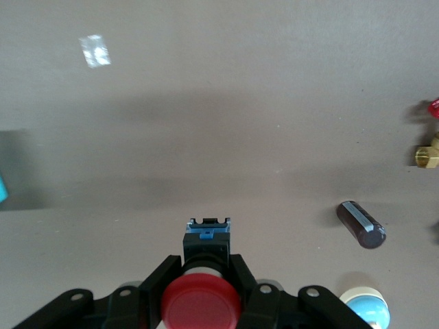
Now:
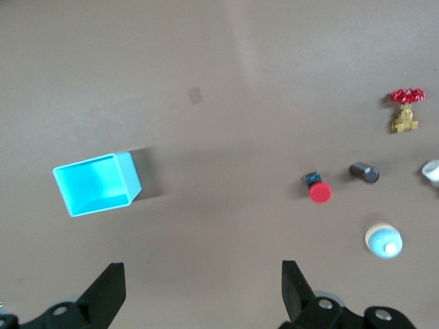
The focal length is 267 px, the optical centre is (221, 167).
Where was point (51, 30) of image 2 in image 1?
out of view
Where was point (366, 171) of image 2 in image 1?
[367, 229]
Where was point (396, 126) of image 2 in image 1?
[427, 158]
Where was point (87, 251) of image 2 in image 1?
out of view
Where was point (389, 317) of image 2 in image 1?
on the gripper
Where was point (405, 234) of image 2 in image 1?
[393, 304]
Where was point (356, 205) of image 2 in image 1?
[335, 260]
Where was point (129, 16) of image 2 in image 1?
out of view
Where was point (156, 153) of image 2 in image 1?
[30, 143]
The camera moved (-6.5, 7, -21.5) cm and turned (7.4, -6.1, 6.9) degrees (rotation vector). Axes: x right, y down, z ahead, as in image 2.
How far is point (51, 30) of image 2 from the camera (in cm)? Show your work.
Match in image 1: out of view, so can't triangulate
Depth ≈ 53.9 cm
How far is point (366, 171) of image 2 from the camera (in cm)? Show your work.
Match in image 1: (367, 229)
Lens distortion: small
Without the rotation = (367, 229) rotated by (-7.4, 6.1, -6.9) degrees = (422, 250)
Shift in y = 250 - 171 = 79 px
Pixels from centre = 250 - 167 = 83 px
Depth = (focal length * move down - pixels from centre * move ahead) / shift = (267 * 7 - 83 * (-21.5)) / 79 = (1869 - (-1784.5)) / 79 = 3653.5 / 79 = 46.2 cm
